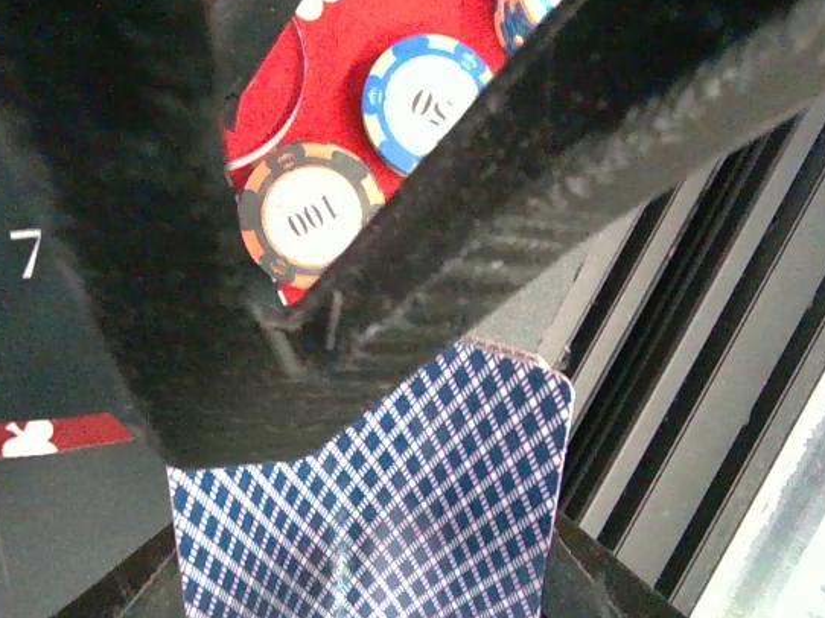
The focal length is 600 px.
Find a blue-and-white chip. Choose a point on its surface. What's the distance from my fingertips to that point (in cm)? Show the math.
Where the fingertips would meet: pixel (375, 537), depth ≈ 9.6 cm
Blue-and-white chip: pixel (428, 76), depth ≈ 16.7 cm
Forward = object depth - fingertip depth = 16.7 - 9.6 = 7.1 cm
Right of the fingertips ≈ 1.5 cm
Down from the fingertips ≈ -10.5 cm
Straight-line distance = sqrt(forward^2 + right^2 + down^2) = sqrt(7.1^2 + 1.5^2 + (-10.5)^2) = 12.8 cm
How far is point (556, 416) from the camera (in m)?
0.076
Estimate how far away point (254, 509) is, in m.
0.080
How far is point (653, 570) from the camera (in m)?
0.211
